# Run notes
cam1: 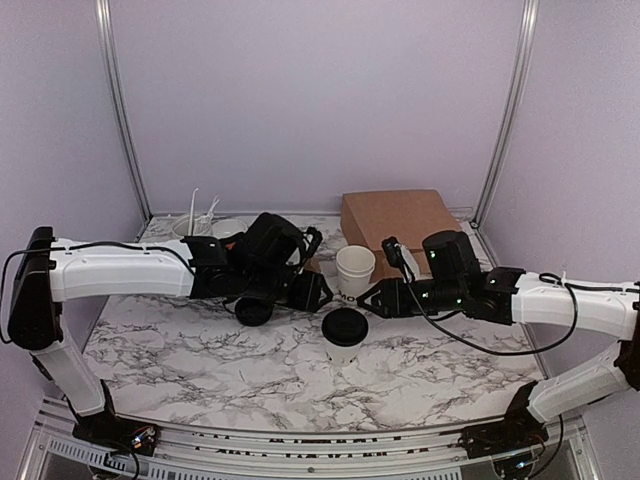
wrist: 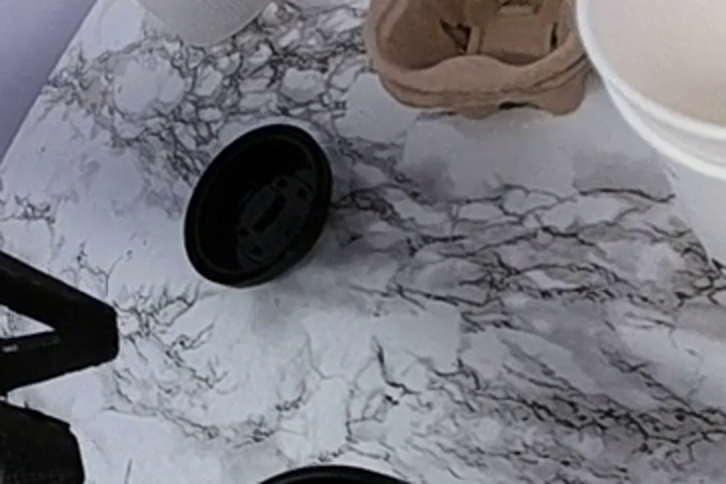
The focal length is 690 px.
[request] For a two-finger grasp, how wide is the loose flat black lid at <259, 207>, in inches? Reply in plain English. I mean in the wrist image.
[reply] The breadth of the loose flat black lid at <259, 207> is about 3.6in.
